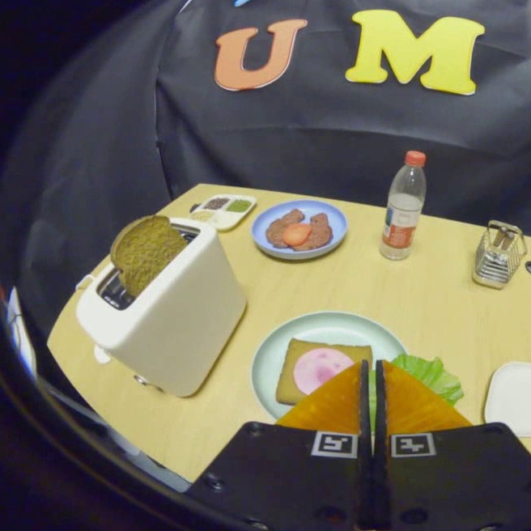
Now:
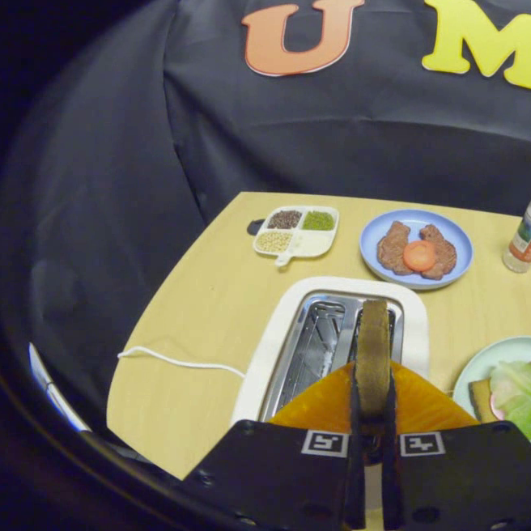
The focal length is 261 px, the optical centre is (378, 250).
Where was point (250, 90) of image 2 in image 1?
[215, 100]
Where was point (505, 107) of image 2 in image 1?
[421, 111]
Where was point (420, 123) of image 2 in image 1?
[341, 129]
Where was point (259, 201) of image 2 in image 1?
[208, 190]
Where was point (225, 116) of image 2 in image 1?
[197, 121]
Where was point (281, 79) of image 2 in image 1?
[238, 93]
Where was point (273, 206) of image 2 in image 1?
[214, 194]
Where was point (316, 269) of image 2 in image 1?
[219, 239]
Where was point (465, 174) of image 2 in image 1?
[382, 175]
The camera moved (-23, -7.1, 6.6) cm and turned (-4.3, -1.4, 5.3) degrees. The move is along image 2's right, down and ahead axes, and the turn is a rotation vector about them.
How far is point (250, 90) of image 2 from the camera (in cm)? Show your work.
In image 1: (215, 100)
Lens distortion: too large to triangulate
Depth by eye ≈ 47.8 cm
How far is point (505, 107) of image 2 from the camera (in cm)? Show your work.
In image 1: (421, 111)
Lens distortion: too large to triangulate
Depth by eye ≈ 49.9 cm
